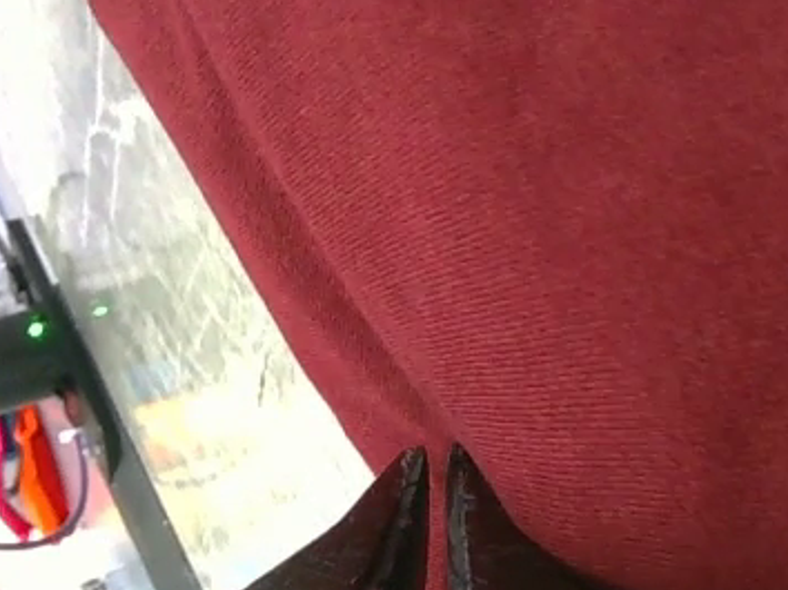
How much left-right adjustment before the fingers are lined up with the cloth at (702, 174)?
right: 3.0 centimeters

